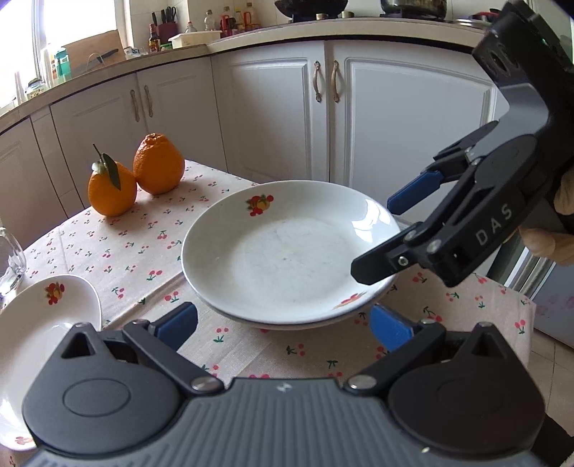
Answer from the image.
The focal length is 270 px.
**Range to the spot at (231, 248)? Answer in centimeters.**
24.5

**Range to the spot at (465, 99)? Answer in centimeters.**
50.4

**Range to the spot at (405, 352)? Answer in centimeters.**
7.2

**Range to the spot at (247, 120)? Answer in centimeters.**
109.1

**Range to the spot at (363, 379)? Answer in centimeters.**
6.1

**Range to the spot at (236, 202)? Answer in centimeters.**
27.0

